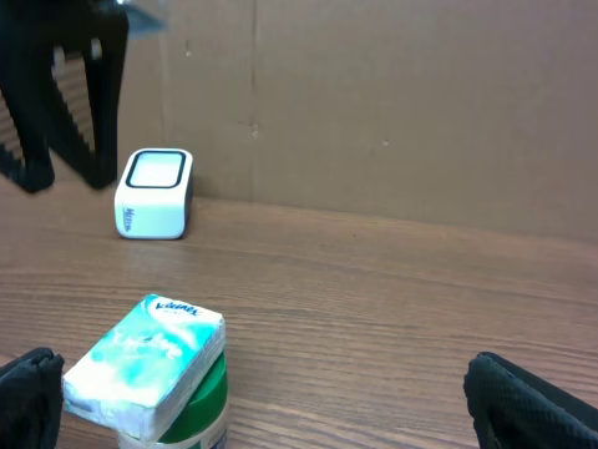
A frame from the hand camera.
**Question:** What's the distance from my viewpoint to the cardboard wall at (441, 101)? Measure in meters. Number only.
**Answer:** 0.552

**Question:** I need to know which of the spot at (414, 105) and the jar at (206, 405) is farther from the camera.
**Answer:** spot at (414, 105)

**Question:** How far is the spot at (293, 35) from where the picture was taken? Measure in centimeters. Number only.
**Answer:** 54.4

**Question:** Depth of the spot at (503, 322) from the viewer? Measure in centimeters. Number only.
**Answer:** 41.6

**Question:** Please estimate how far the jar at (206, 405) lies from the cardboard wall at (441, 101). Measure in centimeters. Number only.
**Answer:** 49.5

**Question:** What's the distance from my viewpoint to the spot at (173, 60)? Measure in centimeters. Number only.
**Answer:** 57.9

